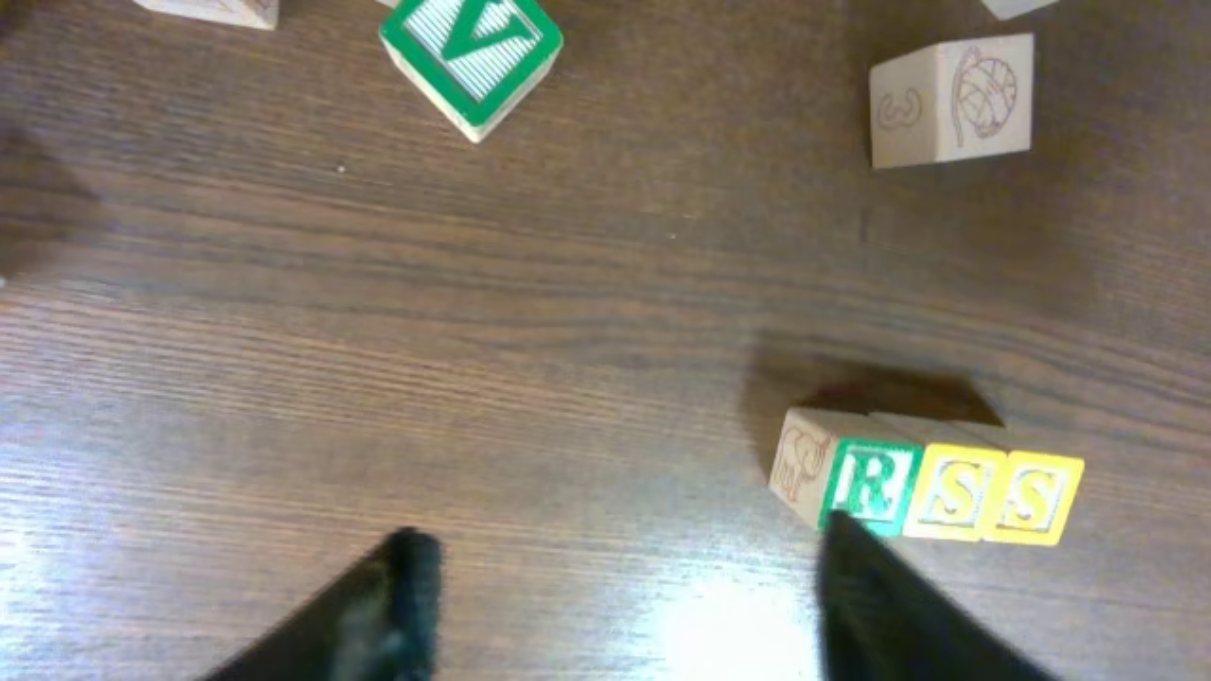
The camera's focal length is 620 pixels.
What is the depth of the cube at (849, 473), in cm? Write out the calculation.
True size ~ 4.1 cm
Opposite edges: (776, 456), (912, 489)
Size in the image = sqrt((912 - 776)**2 + (489 - 456)**2) = 140 px
Depth = focal length * true size / size in the image = 620 * 4.1 / 140 = 18.2 cm
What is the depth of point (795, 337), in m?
0.20
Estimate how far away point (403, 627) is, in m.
0.09
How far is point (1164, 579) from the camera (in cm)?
25.7
